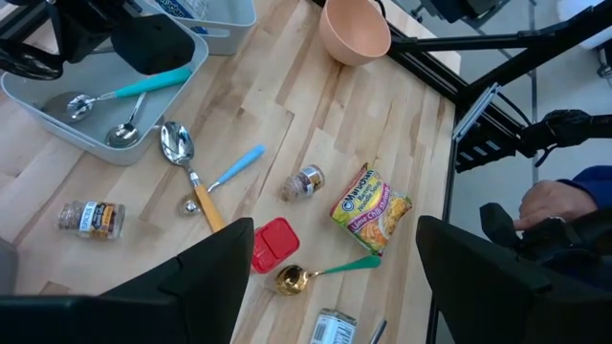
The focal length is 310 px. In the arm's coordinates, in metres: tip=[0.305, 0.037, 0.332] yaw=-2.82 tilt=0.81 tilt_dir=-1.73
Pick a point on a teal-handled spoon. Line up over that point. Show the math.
Teal-handled spoon: pixel (127, 88)
Going straight down, the gripper lands at: (202, 271)
Gap right in the picture ≈ -0.125 m
Gap up in the picture ≈ 0.232 m
Picture right, in the arm's axes = (cos(yaw), sin(yaw)) = (cos(-2.82), sin(-2.82)) = (-0.949, -0.316)
Picture up, in the arm's axes = (-sin(yaw), cos(yaw)) = (0.316, -0.949)
Move = gap right × picture right + gap up × picture up = -0.125 × (-0.949, -0.316) + 0.232 × (0.316, -0.949) = (0.192, -0.181) m
Goal = tip + move = (0.305, 0.037) + (0.192, -0.181) = (0.497, -0.144) m
Distance to move = √(0.192² + (-0.181)²) = 0.264 m
Lined up before the move (within 0.02 m)? 0.264 ≥ 0.02, so no
